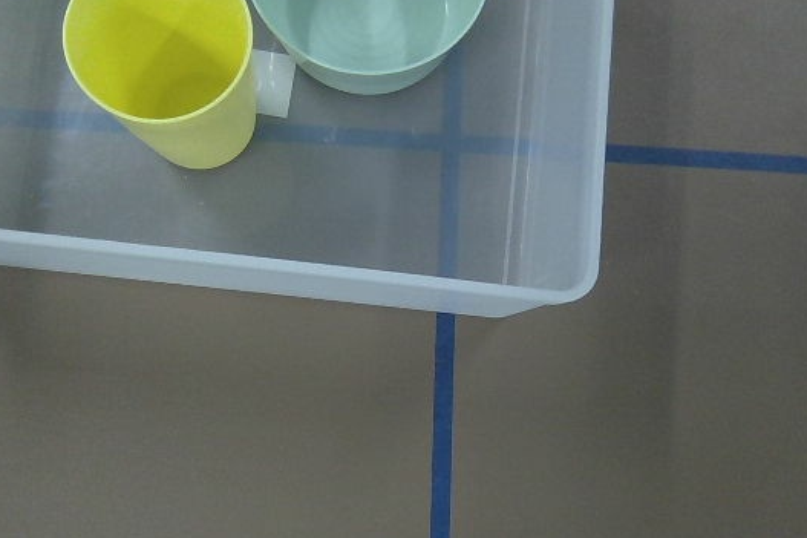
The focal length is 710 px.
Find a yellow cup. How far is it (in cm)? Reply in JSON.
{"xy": [161, 71], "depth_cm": 35.5}
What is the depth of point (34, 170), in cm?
36.1
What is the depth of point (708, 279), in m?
0.38
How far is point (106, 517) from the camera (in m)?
0.35
